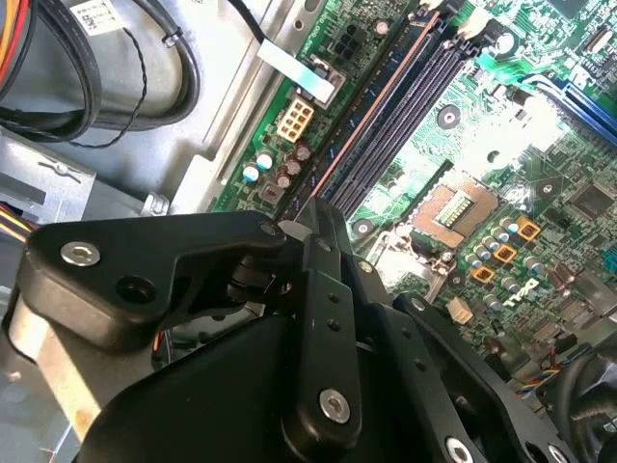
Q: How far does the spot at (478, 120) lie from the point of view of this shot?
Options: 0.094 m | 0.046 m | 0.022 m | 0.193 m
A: 0.193 m
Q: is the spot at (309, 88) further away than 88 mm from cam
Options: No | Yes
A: Yes
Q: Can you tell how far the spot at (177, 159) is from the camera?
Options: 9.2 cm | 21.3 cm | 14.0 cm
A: 21.3 cm
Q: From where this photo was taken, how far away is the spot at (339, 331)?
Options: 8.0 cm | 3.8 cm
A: 8.0 cm
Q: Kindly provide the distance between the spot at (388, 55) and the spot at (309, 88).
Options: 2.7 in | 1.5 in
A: 1.5 in
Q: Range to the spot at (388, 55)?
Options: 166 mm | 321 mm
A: 166 mm
